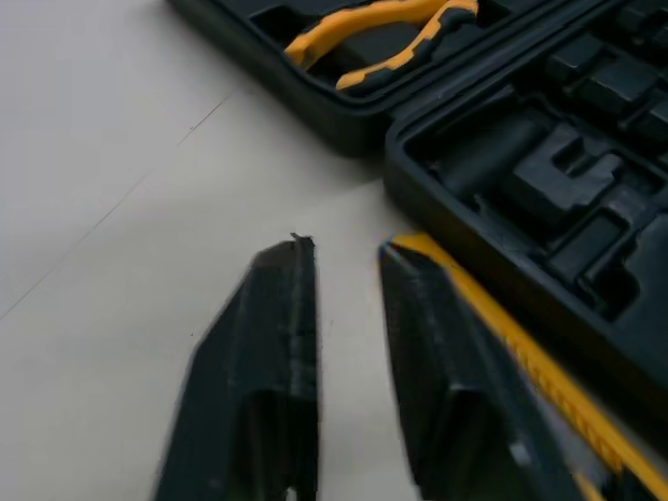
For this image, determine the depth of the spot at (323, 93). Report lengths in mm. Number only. 193
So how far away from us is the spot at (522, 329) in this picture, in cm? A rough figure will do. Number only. 15
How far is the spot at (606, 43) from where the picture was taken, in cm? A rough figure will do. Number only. 21
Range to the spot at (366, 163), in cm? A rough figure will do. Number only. 19
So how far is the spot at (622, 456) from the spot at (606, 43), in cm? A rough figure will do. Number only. 19
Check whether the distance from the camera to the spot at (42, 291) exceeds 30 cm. nope
